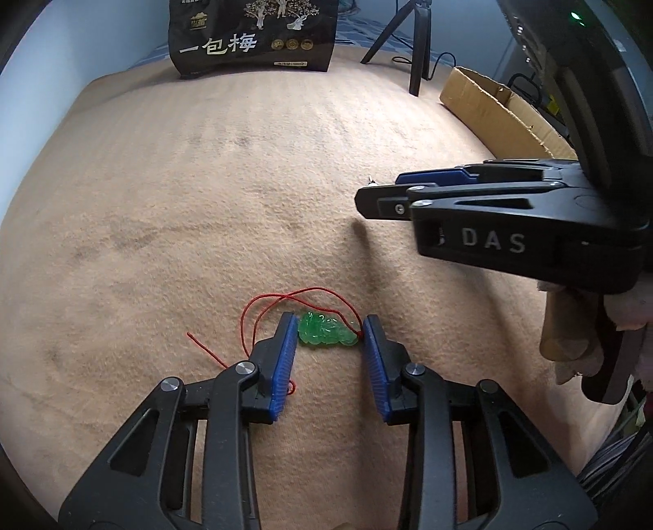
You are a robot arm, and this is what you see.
Quick one: depth of the tan blanket at 204,204?
Answer: 14.8 cm.
Point to the green carved pendant, then give the depth in centimeters.
Answer: 325,335, 12.0 cm
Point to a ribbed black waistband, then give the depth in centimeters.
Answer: Ribbed black waistband not visible.
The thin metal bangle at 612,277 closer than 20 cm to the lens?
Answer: No thin metal bangle in this image.
